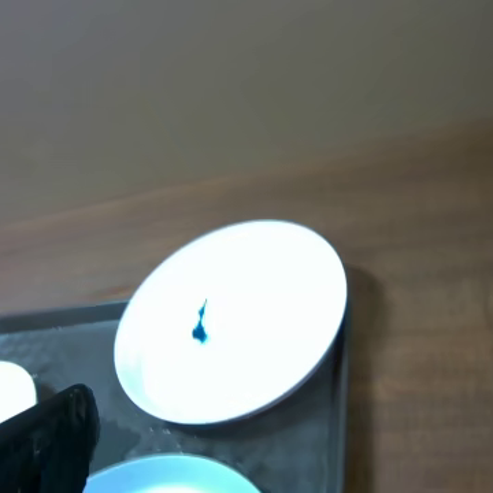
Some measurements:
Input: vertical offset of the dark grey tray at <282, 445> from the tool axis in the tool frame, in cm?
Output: 15.1 down
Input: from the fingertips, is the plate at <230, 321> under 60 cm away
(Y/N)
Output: Y
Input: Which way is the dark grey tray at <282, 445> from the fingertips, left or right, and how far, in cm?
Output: 1.8 to the left
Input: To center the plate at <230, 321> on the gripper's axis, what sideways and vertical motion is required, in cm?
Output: 6.5 to the left, 13.0 down
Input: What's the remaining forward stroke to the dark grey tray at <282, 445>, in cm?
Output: 12.2
